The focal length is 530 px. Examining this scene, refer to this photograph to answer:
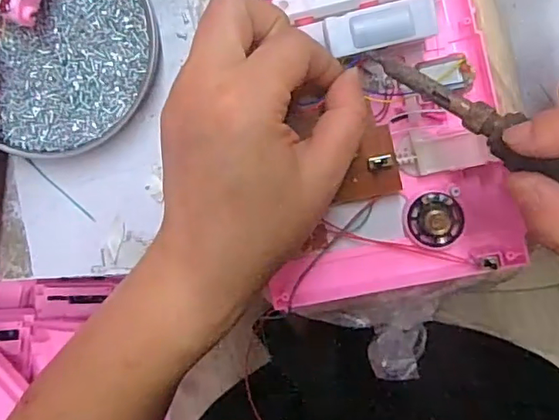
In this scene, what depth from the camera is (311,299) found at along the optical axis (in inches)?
11.72

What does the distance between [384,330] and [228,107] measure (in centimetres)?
19.1

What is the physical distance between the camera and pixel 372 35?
0.236 m

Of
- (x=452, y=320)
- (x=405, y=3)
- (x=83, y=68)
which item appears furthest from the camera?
(x=452, y=320)

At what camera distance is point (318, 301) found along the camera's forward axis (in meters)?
0.298

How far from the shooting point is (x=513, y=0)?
292 millimetres

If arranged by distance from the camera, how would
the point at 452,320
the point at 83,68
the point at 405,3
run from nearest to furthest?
the point at 405,3
the point at 83,68
the point at 452,320

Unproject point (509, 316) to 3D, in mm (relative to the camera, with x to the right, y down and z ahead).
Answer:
(161, 72, 405)

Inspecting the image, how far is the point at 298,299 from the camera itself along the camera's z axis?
0.972 ft

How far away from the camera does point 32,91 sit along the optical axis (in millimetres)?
299

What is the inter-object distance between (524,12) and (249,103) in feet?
0.628

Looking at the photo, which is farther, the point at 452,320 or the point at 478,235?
the point at 452,320

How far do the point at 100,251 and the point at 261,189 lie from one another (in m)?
0.178

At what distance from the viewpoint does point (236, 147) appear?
20.2 cm

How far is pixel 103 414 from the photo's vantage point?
259 mm

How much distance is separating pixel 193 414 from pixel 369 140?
294mm

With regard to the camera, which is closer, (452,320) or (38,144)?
(38,144)

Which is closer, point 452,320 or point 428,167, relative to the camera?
point 428,167

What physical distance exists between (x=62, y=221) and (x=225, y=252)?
0.568 feet

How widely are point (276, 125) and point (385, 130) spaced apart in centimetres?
8.8

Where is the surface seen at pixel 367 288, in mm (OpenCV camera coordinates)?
(46, 40, 299)

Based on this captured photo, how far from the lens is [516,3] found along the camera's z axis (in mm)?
293

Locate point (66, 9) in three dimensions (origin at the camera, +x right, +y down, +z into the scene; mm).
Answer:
(-125, -117, 288)
